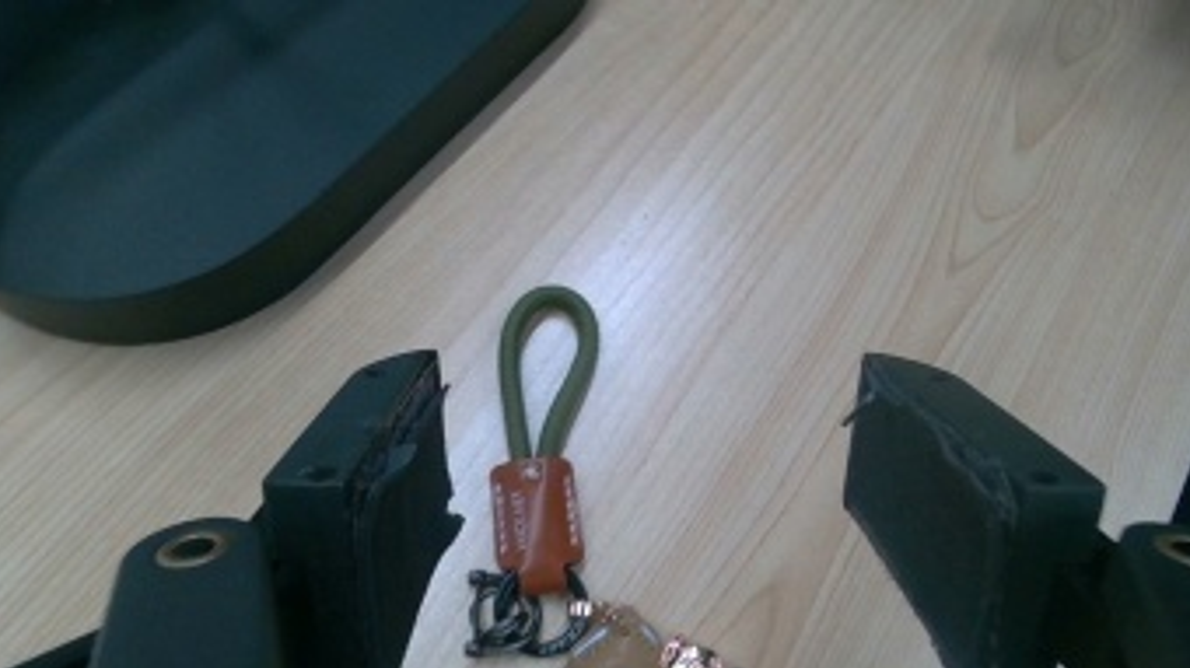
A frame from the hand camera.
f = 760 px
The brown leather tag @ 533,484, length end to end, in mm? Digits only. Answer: 39
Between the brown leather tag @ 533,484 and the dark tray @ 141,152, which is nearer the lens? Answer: brown leather tag
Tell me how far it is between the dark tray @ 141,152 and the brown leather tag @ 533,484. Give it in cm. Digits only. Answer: 20
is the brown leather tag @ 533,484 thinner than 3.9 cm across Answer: Yes
